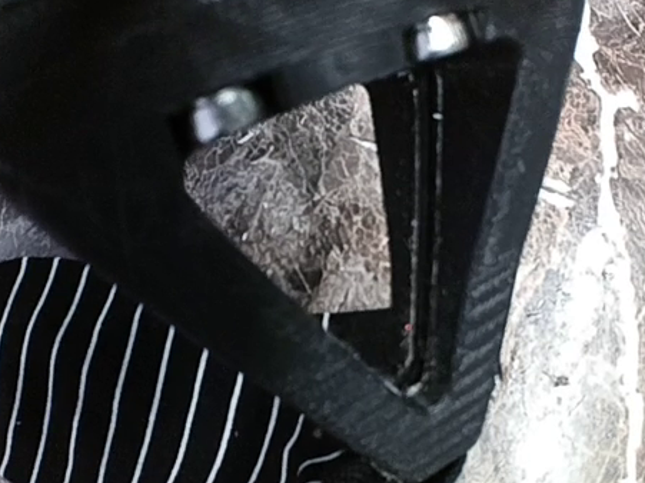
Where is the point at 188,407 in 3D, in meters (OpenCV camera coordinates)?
(-0.037, 0.046, 0.127)

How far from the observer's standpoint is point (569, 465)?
118 millimetres

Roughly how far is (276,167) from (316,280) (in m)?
0.04

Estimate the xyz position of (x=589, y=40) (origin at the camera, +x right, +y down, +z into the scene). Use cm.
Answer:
(10.6, -8.1, 16.5)

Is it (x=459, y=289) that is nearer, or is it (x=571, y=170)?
(x=459, y=289)

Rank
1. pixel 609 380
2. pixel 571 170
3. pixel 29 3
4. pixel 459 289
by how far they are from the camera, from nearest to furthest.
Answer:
pixel 29 3, pixel 459 289, pixel 609 380, pixel 571 170

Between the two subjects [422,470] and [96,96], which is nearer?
[96,96]

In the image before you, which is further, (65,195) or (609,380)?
(609,380)

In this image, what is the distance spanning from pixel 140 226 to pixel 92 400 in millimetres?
117

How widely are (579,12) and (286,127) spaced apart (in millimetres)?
121

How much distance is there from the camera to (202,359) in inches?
5.19

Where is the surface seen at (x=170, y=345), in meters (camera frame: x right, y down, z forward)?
(-0.043, 0.029, 0.134)

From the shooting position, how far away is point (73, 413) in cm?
12.8

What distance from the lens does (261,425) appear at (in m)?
0.12

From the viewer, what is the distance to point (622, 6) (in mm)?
171

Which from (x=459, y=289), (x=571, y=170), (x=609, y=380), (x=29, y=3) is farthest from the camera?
(x=571, y=170)

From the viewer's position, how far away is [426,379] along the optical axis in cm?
6.7

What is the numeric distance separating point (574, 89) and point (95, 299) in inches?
6.99

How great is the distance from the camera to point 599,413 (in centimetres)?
12.2

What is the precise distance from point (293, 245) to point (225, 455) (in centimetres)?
6.3

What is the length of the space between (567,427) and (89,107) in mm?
140

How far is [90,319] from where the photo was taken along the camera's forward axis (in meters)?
0.14

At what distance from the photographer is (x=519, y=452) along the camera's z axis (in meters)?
0.12
